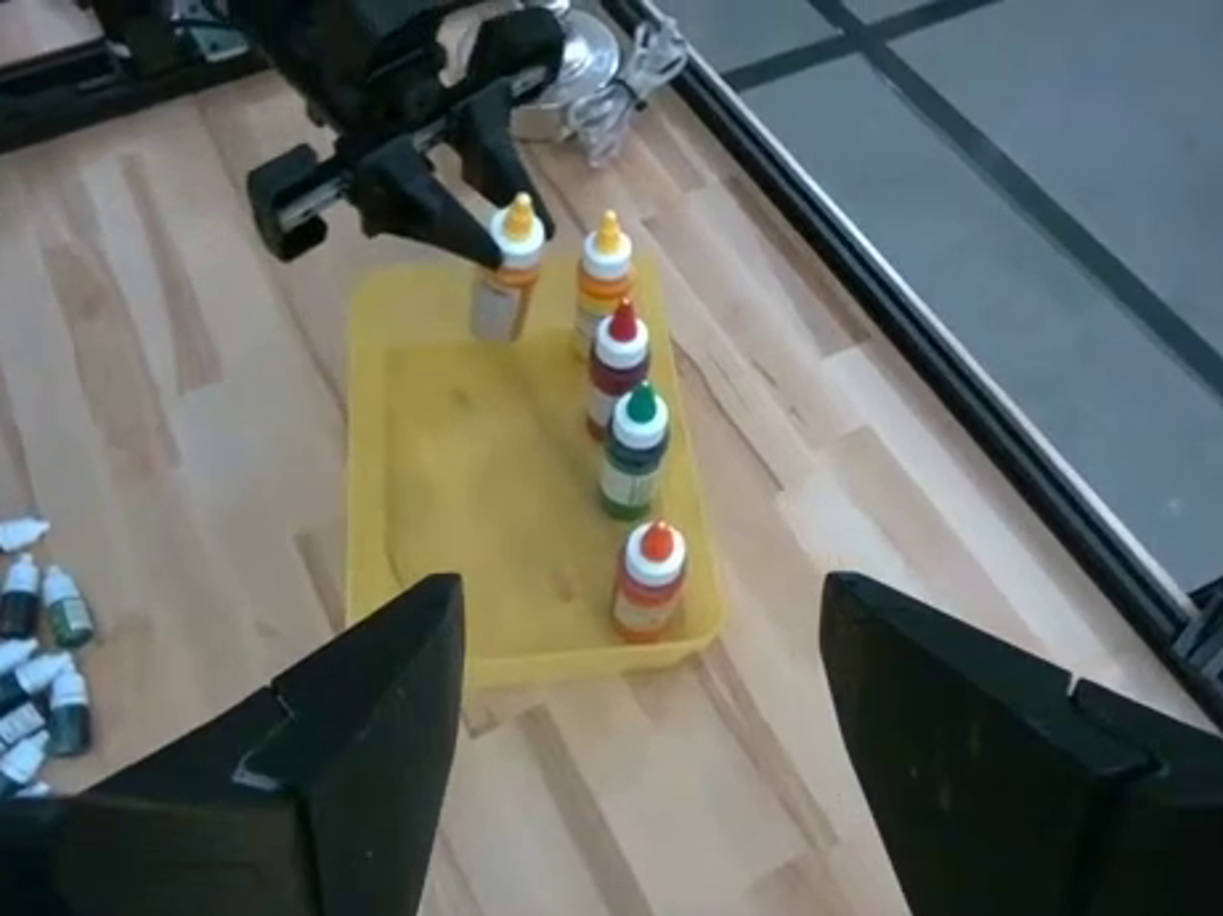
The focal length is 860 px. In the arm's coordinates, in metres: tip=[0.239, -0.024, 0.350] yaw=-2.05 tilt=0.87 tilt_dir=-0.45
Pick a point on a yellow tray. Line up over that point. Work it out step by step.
Yellow tray: at (473, 455)
Where the gripper would land: (630, 863)
Error right in the image ≈ -0.091 m
Error up in the image ≈ 0.231 m
Image right, in the arm's axes = (cos(yaw), sin(yaw)) = (cos(-2.05), sin(-2.05)) = (-0.461, -0.887)
Image up, in the arm's axes = (-sin(yaw), cos(yaw)) = (0.887, -0.461)
Move = error right × image right + error up × image up = -0.091 × (-0.461, -0.887) + 0.231 × (0.887, -0.461) = (0.247, -0.026) m
Goal = tip + move = (0.239, -0.024) + (0.247, -0.026) = (0.486, -0.050) m
Distance to move = √(0.247² + (-0.026)²) = 0.248 m
Lined up already (within 0.02 m)? 0.248 ≥ 0.02, so no
